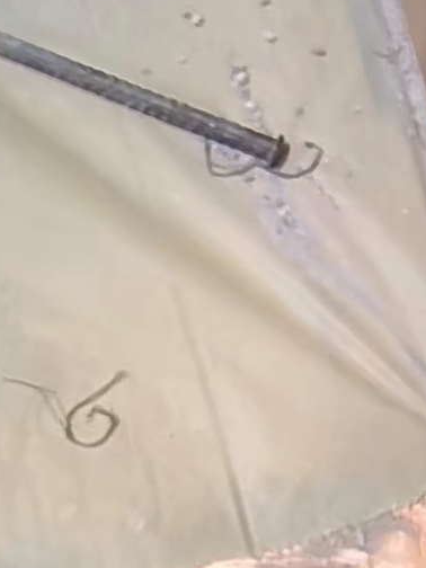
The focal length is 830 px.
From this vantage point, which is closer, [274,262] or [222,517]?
[222,517]

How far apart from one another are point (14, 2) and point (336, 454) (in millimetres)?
415

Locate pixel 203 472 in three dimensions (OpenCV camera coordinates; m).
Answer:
(-0.006, 0.114, 0.509)

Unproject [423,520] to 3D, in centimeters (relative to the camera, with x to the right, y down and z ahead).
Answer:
(12.5, 14.0, 49.5)

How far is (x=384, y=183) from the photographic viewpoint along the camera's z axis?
566mm

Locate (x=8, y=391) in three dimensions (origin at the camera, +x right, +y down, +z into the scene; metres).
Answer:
(-0.129, 0.068, 0.529)

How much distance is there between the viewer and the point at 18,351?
1.783 ft

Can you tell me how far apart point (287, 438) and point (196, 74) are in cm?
27.8

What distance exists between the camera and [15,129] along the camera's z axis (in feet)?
1.930

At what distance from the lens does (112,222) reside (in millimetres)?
565

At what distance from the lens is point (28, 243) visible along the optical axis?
564 mm

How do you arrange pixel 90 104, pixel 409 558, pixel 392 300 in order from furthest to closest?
pixel 90 104, pixel 392 300, pixel 409 558

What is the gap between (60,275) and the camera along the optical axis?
0.560 meters

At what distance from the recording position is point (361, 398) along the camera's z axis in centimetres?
52.0

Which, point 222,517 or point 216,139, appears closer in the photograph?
point 222,517

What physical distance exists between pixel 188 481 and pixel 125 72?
0.305 meters

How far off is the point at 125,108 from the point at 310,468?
282 millimetres

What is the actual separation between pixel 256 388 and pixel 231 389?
1.6cm

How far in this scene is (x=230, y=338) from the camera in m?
0.536

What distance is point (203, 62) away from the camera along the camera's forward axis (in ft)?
2.028

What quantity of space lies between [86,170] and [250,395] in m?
0.193

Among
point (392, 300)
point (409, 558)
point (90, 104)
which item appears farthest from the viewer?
point (90, 104)
